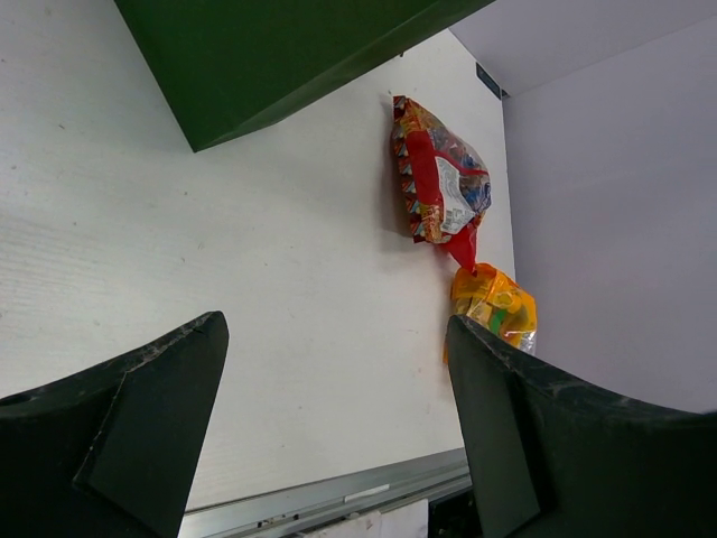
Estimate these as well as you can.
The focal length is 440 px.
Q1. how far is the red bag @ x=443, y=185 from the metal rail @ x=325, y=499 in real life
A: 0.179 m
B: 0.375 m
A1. B

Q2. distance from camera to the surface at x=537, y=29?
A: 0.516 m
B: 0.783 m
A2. B

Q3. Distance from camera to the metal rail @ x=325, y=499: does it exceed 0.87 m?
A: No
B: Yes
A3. A

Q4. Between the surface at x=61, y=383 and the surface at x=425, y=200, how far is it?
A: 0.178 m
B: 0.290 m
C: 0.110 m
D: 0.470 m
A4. D

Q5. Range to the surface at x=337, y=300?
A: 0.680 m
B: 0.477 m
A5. B

